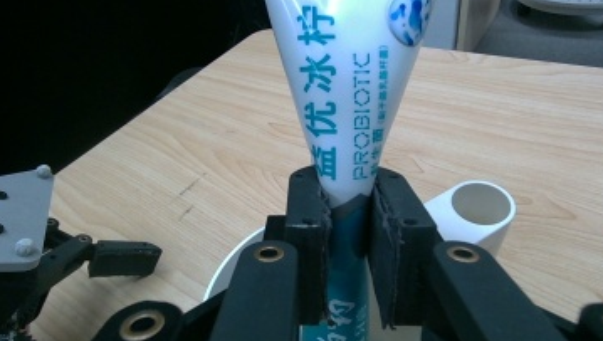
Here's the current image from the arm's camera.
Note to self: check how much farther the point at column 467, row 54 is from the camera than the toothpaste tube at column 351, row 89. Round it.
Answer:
30 cm
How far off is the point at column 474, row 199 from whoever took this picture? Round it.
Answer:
13 cm
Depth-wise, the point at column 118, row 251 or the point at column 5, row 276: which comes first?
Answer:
the point at column 5, row 276
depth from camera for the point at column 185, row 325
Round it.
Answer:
6 cm
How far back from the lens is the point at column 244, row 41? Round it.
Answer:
51 cm
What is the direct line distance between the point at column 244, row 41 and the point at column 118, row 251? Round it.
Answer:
36 cm
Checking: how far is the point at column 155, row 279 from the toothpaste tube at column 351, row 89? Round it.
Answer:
22 cm
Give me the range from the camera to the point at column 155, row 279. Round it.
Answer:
25 cm
